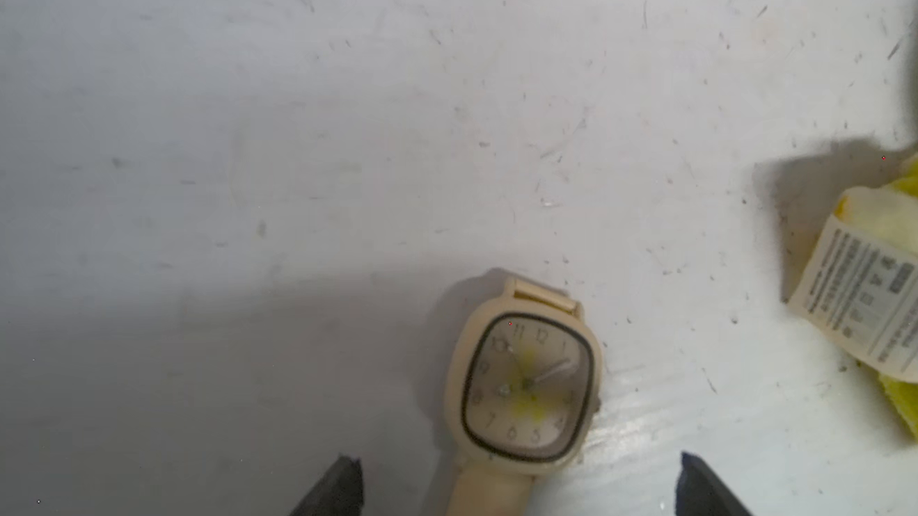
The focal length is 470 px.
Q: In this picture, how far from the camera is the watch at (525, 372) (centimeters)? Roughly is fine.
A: about 10 centimetres
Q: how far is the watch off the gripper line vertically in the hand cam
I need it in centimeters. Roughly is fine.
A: 1 centimetre up
